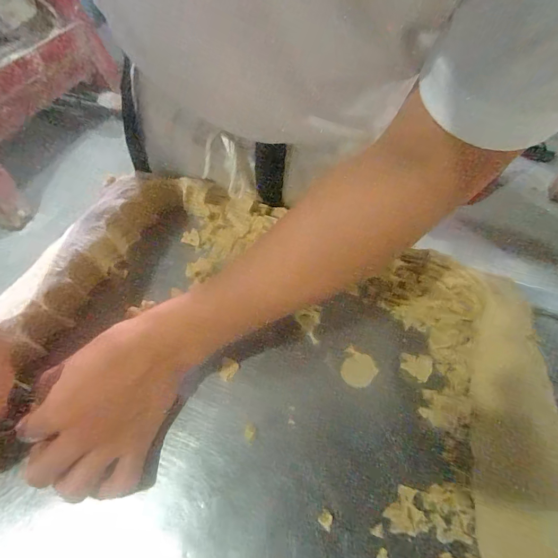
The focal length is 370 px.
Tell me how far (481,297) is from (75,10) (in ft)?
6.085

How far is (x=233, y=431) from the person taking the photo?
0.310 m

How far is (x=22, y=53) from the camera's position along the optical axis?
4.698 ft

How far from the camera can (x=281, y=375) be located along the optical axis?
1.090 ft

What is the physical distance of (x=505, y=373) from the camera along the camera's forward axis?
317mm

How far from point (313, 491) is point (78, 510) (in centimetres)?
17.8

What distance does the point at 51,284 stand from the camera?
34.7cm

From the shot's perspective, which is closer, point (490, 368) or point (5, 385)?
point (5, 385)

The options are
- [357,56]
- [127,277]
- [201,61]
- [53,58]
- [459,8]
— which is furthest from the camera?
[53,58]

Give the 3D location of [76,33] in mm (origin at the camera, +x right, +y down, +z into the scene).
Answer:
(-817, -988, 1492)

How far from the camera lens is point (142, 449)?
0.937 feet

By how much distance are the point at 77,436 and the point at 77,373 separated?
4.5 cm

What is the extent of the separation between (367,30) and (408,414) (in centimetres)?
28.6

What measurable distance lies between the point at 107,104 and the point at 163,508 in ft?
6.395

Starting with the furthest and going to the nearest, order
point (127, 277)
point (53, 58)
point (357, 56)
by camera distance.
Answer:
1. point (53, 58)
2. point (127, 277)
3. point (357, 56)

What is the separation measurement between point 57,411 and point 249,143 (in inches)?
11.17

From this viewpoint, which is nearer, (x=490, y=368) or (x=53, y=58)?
(x=490, y=368)

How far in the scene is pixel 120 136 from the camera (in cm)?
201.5

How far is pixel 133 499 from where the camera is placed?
0.283 meters

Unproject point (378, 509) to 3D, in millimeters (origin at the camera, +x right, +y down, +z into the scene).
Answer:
(74, 171, 275)

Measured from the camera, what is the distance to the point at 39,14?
1525 millimetres

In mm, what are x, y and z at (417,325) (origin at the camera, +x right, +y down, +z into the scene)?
(135, 45, 362)

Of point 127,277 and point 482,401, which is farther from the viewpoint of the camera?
point 127,277
